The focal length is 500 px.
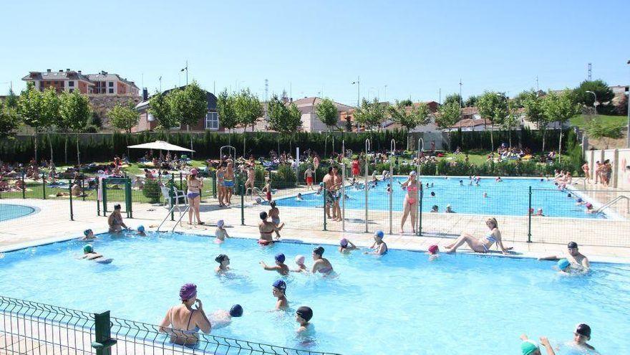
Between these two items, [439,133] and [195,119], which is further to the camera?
[439,133]

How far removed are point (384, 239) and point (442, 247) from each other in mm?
1592

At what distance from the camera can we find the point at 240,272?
1145 cm

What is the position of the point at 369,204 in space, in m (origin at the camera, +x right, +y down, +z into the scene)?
(2.39, 1.20, 21.92)

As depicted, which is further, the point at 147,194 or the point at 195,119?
the point at 195,119

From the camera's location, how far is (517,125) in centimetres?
5772

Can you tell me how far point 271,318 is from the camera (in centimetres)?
884

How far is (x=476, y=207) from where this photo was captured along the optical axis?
70.3 ft

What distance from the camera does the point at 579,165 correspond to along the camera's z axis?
35.0 m

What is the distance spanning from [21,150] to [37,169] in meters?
8.35

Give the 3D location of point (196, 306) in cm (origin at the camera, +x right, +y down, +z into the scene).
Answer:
(-180, 196, 753)

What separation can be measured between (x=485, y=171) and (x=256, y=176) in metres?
18.3

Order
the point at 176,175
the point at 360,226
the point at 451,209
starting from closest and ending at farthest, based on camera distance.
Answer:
the point at 360,226
the point at 451,209
the point at 176,175

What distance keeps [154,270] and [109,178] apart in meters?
6.64

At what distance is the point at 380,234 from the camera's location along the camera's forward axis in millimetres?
11734

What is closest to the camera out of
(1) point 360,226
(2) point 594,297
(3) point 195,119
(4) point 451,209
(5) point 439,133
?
(2) point 594,297

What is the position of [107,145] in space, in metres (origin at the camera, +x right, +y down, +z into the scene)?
(-16.95, -2.63, 40.41)

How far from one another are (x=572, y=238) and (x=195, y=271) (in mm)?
9614

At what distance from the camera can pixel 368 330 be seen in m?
8.63

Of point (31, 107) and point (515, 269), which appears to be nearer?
point (515, 269)

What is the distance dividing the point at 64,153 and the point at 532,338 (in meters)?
38.6

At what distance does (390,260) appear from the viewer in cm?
1186

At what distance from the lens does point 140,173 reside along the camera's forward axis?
108ft
